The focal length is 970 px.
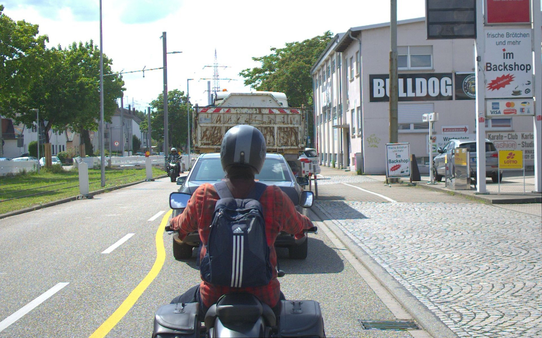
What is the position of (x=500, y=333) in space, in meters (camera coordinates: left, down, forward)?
(-1.87, 1.36, 7.85)

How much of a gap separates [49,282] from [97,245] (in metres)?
4.06

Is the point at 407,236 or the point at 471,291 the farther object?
the point at 407,236

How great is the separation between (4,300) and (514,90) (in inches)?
727

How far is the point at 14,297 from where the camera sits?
10.1 metres

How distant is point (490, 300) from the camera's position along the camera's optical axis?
31.0 ft

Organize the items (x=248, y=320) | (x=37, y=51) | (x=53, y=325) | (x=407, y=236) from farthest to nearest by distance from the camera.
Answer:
(x=37, y=51) > (x=407, y=236) > (x=53, y=325) > (x=248, y=320)

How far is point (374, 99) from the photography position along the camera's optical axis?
163 ft

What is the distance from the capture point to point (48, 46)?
58756 mm

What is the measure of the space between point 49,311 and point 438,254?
6.15m

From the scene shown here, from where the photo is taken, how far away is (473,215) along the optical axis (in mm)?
19759

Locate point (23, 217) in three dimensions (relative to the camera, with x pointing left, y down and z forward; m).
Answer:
(5.66, 1.19, 22.22)

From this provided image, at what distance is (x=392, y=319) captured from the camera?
29.1ft

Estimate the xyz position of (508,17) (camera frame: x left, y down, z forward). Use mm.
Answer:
(-6285, -3862, 25421)

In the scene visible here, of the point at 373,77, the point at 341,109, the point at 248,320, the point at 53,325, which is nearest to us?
the point at 248,320

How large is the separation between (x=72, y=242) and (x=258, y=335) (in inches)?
465

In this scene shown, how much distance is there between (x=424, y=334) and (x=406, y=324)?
39cm

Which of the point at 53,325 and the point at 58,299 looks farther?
the point at 58,299

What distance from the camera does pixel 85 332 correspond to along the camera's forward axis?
814cm

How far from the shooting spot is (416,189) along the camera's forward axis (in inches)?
1235

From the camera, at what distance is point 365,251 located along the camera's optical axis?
14.4 m

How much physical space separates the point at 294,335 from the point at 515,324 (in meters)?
4.21

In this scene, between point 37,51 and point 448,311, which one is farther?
point 37,51
